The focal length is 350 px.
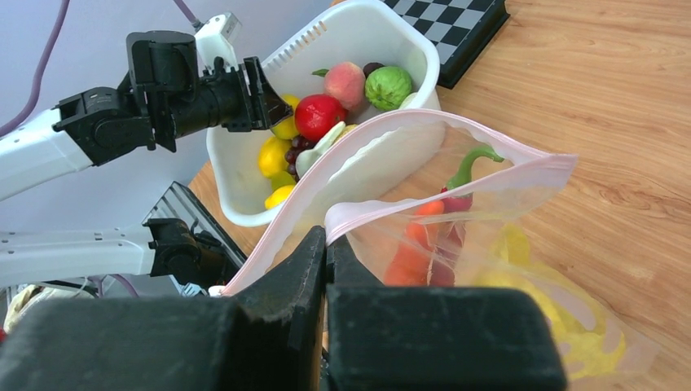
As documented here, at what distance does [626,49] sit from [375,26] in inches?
13.28

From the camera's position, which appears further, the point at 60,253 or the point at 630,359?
the point at 60,253

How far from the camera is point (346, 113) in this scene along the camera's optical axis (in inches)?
22.70

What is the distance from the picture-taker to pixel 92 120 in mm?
363

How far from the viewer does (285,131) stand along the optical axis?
589mm

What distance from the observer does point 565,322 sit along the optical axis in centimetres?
33.9

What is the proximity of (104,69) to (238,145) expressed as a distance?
31.2 cm

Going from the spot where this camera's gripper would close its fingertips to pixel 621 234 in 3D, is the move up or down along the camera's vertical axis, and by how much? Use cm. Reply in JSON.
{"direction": "down", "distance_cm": 2.5}

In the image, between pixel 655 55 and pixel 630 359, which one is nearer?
pixel 630 359

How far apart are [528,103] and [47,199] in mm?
871

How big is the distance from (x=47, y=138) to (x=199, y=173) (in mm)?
442

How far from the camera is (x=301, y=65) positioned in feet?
1.911

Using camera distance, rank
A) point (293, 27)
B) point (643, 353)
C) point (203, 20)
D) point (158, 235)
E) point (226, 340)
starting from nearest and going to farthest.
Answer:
point (226, 340)
point (643, 353)
point (158, 235)
point (203, 20)
point (293, 27)

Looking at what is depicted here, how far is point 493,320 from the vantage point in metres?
0.032

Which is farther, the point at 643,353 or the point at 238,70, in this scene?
the point at 238,70

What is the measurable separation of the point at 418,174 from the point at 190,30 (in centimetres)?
55.4

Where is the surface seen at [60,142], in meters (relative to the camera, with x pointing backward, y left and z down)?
(-0.360, 0.293, -0.053)

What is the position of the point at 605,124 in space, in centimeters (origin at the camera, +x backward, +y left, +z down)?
(-42.3, -32.2, -8.5)

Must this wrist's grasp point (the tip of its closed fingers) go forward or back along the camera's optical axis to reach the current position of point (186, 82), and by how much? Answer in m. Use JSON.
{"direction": "forward", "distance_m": 0.248}

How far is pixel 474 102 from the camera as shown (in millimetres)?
525

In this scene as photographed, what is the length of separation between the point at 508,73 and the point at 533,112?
0.082 meters

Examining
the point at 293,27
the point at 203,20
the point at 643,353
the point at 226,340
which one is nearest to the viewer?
the point at 226,340

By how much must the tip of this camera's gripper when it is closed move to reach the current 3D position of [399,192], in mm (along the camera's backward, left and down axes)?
(-364, -90, -19)

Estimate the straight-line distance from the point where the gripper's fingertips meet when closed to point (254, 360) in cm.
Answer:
10.3

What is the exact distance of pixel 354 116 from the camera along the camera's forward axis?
592mm

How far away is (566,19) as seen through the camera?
0.509 meters

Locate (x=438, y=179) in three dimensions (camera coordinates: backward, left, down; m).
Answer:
(-0.494, -0.137, -0.020)
